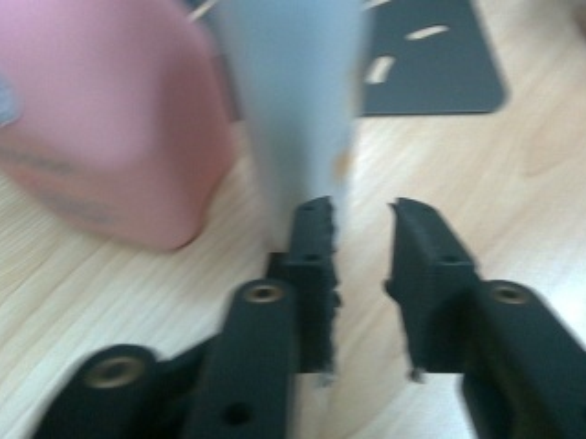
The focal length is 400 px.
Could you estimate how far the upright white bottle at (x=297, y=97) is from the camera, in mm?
101
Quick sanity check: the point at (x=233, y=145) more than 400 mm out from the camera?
no
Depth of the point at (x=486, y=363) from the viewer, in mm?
65
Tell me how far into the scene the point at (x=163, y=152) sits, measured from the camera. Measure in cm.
13.7
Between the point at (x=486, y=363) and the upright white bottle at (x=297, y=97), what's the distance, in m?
0.074
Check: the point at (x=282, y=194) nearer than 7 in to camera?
yes
